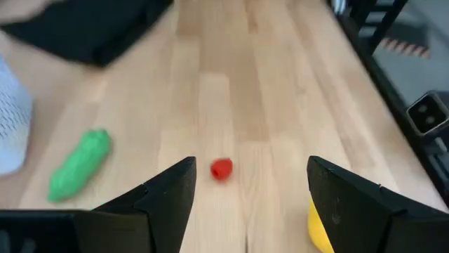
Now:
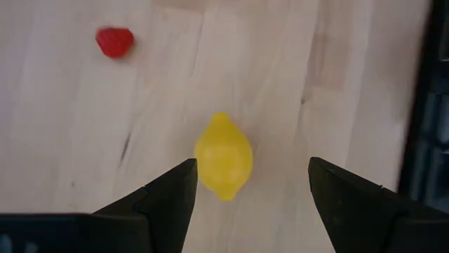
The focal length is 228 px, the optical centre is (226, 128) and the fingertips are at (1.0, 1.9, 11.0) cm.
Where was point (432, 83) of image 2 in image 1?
[426, 150]
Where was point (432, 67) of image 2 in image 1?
[417, 141]
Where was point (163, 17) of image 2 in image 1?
[246, 148]
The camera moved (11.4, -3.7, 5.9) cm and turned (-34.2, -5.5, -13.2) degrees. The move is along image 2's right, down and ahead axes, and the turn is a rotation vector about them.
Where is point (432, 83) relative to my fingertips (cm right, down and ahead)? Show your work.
In image 1: (426, 150)
Lens distortion: small
With the camera's turn undone = (426, 150) rotated by (34.2, 5.5, 13.2) degrees = (489, 60)
Parallax in x = 489 - 432 = 57 px
Pixels from centre = 489 - 226 = 263 px
Depth = (focal length * move right - pixels from centre * move ahead) / parallax = (228 * 11.4 - 263 * 5.9) / 57 = (2599.2 - 1551.7) / 57 = 1047.5 / 57 = 18.4 cm
Right of the camera ≈ 16.9 cm
Down from the camera ≈ -3.7 cm
Offset = (right, down, depth) - fingertips = (16.9, -3.7, 18.4) - (1.0, 1.9, 11.0) = (15.9, -5.6, 7.4) cm
Would closing now pinch that exact spot? no
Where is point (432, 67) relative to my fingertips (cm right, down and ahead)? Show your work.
In image 1: (417, 141)
Lens distortion: small
With the camera's turn undone = (417, 141) rotated by (34.2, 5.5, 13.2) degrees = (487, 47)
Parallax in x = 487 - 432 = 55 px
Pixels from centre = 487 - 226 = 261 px
Depth = (focal length * move right - pixels from centre * move ahead) / parallax = (228 * 11.4 - 261 * 5.9) / 55 = (2599.2 - 1539.9) / 55 = 1059.3 / 55 = 19.3 cm
Right of the camera ≈ 17.7 cm
Down from the camera ≈ -5.3 cm
Offset = (right, down, depth) - fingertips = (17.7, -5.3, 19.3) - (1.0, 1.9, 11.0) = (16.7, -7.2, 8.3) cm
Would closing now pinch that exact spot? no
